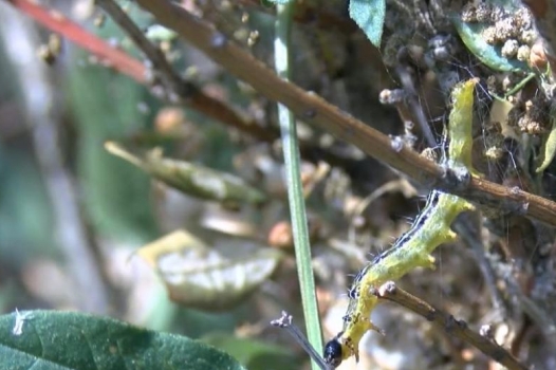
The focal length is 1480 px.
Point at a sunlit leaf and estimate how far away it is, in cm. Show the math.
Location: (191, 178)
Edge pixels: (105, 146), (263, 201)
Size in the image = √((263 - 105)² + (201 - 146)²) = 167 px
True size ≈ 2.1 cm
Distance from the camera = focal length × true size / size in the image = 1480 × 2.1 / 167 = 18.6 cm
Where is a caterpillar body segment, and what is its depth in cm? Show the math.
Location: (412, 239)
Edge pixels: (338, 364), (476, 78)
Size in the image = √((476 - 338)² + (364 - 78)²) = 318 px
True size ≈ 3.2 cm
Distance from the camera = focal length × true size / size in the image = 1480 × 3.2 / 318 = 14.9 cm
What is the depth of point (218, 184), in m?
0.188
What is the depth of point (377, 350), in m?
0.178
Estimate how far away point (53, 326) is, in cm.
14.3
